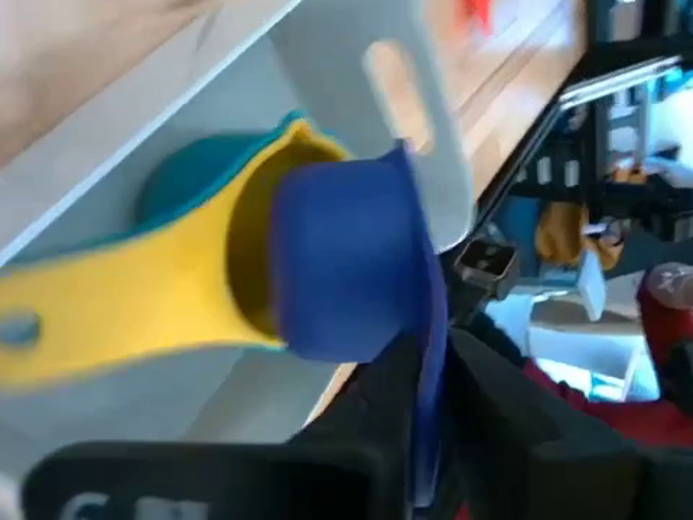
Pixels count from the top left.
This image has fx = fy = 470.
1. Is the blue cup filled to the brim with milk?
No, there is no milk to be seen in this picture.
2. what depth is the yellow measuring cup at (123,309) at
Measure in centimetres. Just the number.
14.4
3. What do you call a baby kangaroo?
A joey
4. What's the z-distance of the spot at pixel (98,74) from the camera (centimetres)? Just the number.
17.6
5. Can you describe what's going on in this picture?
A dark gripper is close to a blue scoop-like cup, with a yellow cup and a teal one beside it over a grey surface. Light wood surfaces surround them, and a grey piece with a rounded slot is nearby. The right side shows a cluttered, blurry room with something red in it.
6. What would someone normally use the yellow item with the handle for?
It is normally used for measuring or scooping ingredients when cooking or baking.
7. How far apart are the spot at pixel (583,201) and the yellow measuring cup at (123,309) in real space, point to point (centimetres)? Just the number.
79.3
